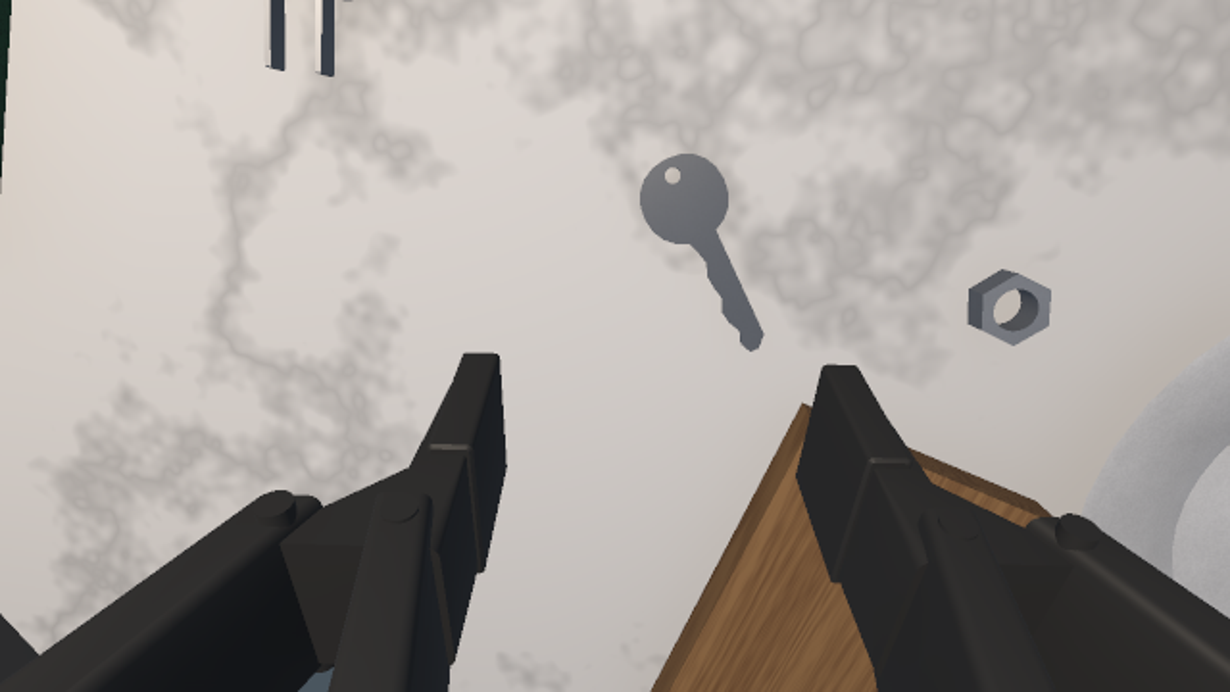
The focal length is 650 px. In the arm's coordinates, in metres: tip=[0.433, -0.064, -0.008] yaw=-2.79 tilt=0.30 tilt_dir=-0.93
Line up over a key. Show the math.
Key: at (696, 225)
Where the gripper would land: (660, 337)
Gap right in the picture ≈ 0.008 m
Gap up in the picture ≈ 0.031 m
Picture right, in the arm's axes = (cos(yaw), sin(yaw)) = (cos(-2.79), sin(-2.79)) = (-0.939, -0.344)
Picture up, in the arm's axes = (-sin(yaw), cos(yaw)) = (0.344, -0.939)
Move = gap right × picture right + gap up × picture up = 0.008 × (-0.939, -0.344) + 0.031 × (0.344, -0.939) = (0.003, -0.032) m
Target = tip + move = (0.433, -0.064) + (0.003, -0.032) = (0.436, -0.096) m
Length of the move = √(0.003² + (-0.032)²) = 0.032 m
Lined up before moving (within 0.02 m)? 0.032 ≥ 0.02, so no
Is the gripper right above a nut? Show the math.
Nut: at (1025, 316)
Where the gripper would land: (660, 337)
Gap right in the picture ≈ 0.093 m
Gap up in the picture ≈ 0.012 m
Picture right, in the arm's axes = (cos(yaw), sin(yaw)) = (cos(-2.79), sin(-2.79)) = (-0.939, -0.344)
Picture up, in the arm's axes = (-sin(yaw), cos(yaw)) = (0.344, -0.939)
Move = gap right × picture right + gap up × picture up = 0.093 × (-0.939, -0.344) + 0.012 × (0.344, -0.939) = (-0.083, -0.043) m
Target = tip + move = (0.433, -0.064) + (-0.083, -0.043) = (0.350, -0.107) m
Length of the move = √((-0.083)² + (-0.043)²) = 0.093 m
Lined up (within 0.02 m)? 0.093 ≥ 0.02, so no
